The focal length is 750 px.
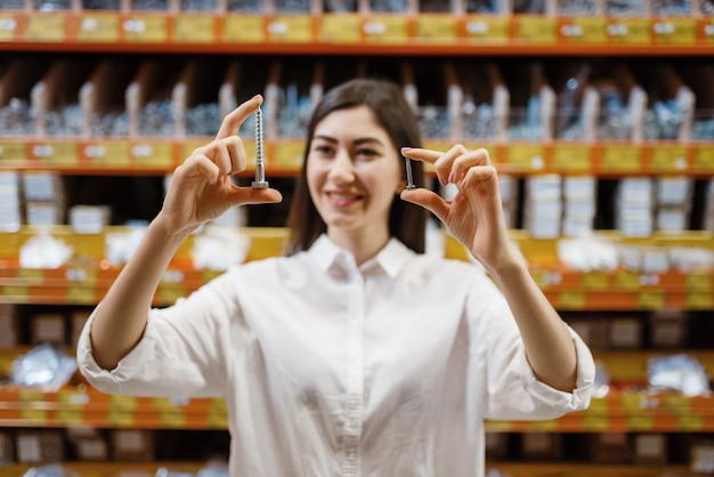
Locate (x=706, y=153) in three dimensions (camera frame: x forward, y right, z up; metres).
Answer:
(2.33, 1.09, 0.27)

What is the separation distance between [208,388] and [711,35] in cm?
187

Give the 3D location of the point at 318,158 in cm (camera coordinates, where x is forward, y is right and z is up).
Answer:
(148, -8, 16)

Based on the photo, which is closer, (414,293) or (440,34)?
(414,293)

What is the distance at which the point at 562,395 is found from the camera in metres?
1.22

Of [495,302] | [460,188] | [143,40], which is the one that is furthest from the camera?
[143,40]

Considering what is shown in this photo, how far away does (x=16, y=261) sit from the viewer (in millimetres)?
2387

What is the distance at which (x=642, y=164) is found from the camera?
7.66ft

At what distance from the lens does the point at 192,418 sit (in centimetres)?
236

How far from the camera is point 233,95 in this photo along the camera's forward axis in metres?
2.41

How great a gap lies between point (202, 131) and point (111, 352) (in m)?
1.28

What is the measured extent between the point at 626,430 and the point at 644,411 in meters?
0.12

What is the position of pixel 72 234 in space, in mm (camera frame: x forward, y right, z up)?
(2436, -930, 13)

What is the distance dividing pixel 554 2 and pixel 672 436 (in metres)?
1.60

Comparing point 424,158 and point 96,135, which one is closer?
point 424,158

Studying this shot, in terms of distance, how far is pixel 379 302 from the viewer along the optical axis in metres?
1.51

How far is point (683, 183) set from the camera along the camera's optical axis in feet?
7.94

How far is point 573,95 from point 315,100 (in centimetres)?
88

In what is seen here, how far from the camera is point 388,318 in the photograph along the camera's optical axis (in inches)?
58.2

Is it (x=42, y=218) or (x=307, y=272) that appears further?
(x=42, y=218)

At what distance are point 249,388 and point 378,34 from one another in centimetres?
126

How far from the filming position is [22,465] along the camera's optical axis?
102 inches

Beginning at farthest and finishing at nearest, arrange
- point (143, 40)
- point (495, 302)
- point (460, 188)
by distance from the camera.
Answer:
point (143, 40), point (495, 302), point (460, 188)
